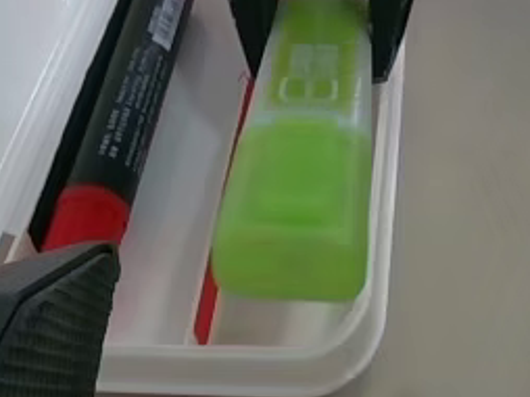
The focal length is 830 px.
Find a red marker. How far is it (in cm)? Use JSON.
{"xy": [115, 107], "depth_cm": 21.6}
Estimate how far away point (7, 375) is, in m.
0.070
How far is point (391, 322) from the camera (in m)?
0.188
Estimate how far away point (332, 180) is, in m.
0.164
